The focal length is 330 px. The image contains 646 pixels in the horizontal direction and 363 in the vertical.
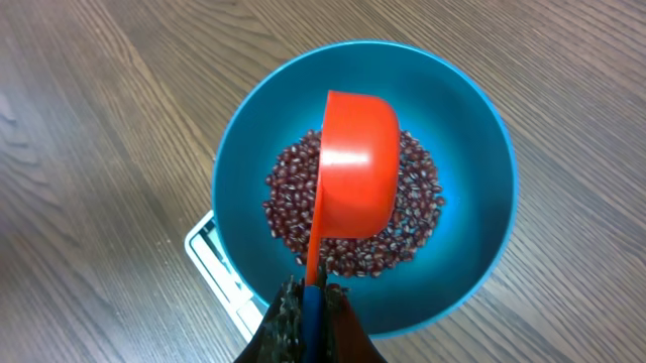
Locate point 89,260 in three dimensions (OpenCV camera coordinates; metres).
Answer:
(-0.228, 0.080, 0.320)

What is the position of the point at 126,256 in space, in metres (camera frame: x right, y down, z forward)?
(-0.186, 0.074, 0.312)

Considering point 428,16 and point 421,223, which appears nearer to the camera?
point 421,223

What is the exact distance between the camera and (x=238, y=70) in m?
0.334

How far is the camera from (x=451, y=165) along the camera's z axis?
22.2 centimetres

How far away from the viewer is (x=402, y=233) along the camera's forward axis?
22.3 cm

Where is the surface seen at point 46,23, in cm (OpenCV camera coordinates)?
(-34.2, -19.6, 40.6)

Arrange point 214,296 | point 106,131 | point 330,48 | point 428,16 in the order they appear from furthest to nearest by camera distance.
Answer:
point 106,131 → point 428,16 → point 214,296 → point 330,48

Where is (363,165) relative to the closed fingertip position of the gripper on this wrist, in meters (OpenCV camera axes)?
(0.016, -0.040, 0.024)

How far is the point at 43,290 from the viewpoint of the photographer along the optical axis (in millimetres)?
322

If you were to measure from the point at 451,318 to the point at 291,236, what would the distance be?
0.452 feet

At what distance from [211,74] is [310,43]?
10.8cm

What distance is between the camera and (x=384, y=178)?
121 millimetres

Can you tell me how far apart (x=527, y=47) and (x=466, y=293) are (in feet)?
0.785

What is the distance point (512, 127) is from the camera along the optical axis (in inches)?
10.63

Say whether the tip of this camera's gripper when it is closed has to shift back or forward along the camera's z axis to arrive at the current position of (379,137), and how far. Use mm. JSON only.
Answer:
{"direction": "forward", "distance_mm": 27}

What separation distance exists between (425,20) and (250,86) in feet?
0.588

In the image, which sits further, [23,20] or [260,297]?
[23,20]

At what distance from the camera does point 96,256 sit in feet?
1.046

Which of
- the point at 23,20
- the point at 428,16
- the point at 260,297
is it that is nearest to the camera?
the point at 260,297

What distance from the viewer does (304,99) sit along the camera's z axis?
23.2 centimetres

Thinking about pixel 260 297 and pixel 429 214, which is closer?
pixel 260 297

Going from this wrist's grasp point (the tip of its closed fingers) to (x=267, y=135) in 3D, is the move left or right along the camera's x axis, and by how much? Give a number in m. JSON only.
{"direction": "left", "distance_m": 0.037}

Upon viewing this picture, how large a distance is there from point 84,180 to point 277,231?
9.68 inches

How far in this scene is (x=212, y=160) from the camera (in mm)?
317

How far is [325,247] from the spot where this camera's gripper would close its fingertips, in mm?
132

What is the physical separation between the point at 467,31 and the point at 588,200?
0.570ft
